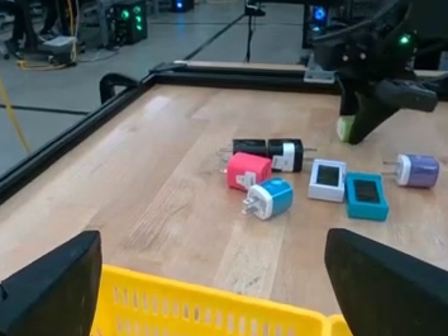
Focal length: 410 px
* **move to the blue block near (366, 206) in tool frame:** Right by 0.170 metres; down by 0.106 metres; forward by 0.255 metres.
